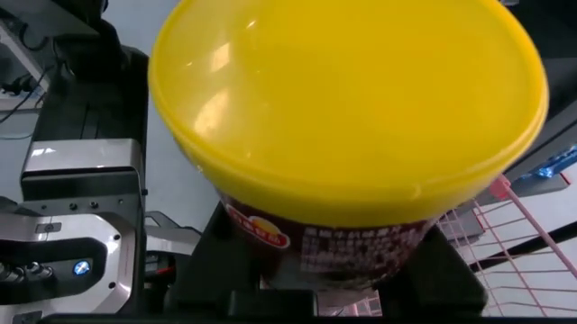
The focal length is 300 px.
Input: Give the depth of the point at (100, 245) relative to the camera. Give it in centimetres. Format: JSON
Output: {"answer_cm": 37.4}
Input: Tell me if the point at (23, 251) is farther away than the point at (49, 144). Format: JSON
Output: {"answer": false}
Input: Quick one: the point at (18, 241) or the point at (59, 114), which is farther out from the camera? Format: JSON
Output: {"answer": "point at (59, 114)"}
